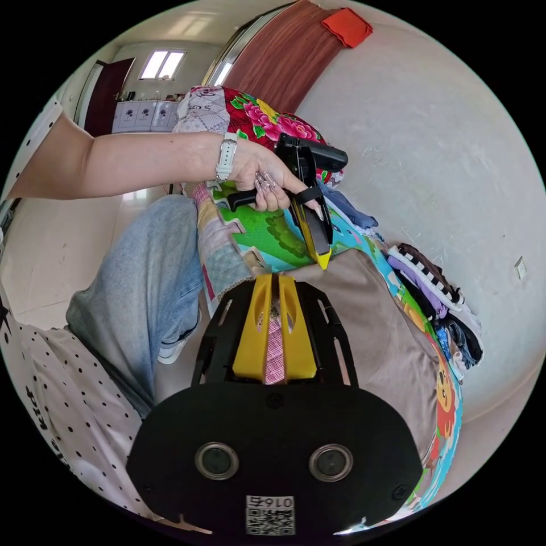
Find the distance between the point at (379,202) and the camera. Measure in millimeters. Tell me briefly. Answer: The z-distance from the camera to the point at (379,202) is 1139 mm.
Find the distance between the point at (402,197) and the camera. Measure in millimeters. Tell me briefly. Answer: The z-distance from the camera to the point at (402,197) is 978 mm.
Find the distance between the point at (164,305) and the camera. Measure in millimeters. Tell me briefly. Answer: The z-distance from the camera to the point at (164,305) is 379 mm.
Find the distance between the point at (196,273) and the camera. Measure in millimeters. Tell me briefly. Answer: The z-distance from the camera to the point at (196,273) is 516 mm.
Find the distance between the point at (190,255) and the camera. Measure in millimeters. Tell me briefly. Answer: The z-distance from the camera to the point at (190,255) is 453 mm.
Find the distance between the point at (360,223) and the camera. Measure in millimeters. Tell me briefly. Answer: The z-distance from the camera to the point at (360,223) is 855 mm.
